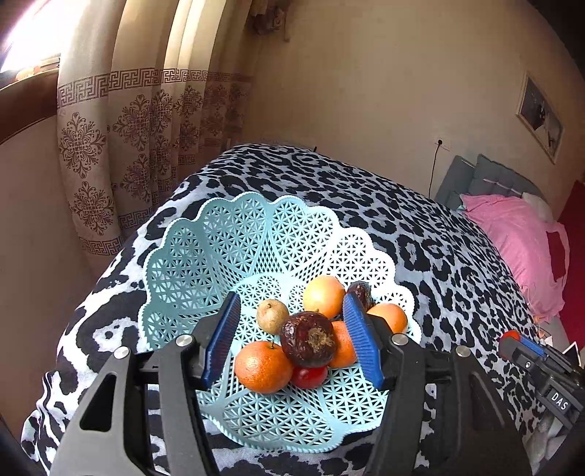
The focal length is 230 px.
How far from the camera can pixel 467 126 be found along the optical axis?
1247 millimetres

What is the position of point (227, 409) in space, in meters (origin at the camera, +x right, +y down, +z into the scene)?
(-0.036, 0.099, 0.101)

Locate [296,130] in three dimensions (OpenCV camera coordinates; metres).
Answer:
(0.048, -0.812, 1.524)

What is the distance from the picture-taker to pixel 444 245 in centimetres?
36.5

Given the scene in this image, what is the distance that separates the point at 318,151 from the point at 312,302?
1.609 m

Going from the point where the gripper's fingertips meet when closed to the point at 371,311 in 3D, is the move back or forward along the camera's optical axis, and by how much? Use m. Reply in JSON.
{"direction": "forward", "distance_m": 0.030}

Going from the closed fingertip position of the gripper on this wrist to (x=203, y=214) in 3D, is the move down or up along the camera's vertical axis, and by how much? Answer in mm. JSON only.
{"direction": "up", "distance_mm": 57}

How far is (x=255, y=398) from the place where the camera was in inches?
4.90

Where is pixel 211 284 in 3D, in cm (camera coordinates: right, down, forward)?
(-6.8, 3.8, 18.4)

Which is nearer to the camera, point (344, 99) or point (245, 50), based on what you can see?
point (245, 50)

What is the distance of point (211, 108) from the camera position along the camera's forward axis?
3.361 ft

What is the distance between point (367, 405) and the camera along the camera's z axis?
0.387ft

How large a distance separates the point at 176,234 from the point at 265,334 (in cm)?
10.8

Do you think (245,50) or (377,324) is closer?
(377,324)

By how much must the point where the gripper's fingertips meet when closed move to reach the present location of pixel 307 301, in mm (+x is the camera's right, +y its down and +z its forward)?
(15, 17, 54)

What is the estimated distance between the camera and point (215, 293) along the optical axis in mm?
184

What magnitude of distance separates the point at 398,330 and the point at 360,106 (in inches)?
64.69

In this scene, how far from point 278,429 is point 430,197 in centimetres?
200.6

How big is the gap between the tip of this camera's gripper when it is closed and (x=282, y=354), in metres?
0.041

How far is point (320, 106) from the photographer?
1399mm

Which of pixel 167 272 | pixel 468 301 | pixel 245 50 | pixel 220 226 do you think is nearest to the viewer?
pixel 167 272

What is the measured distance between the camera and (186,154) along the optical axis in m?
0.886

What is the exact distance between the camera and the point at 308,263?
236 mm

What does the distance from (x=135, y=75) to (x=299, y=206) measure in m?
0.522

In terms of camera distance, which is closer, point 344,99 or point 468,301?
point 468,301

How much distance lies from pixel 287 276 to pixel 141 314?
0.492 ft

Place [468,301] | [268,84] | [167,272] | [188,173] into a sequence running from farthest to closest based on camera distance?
[268,84]
[188,173]
[468,301]
[167,272]
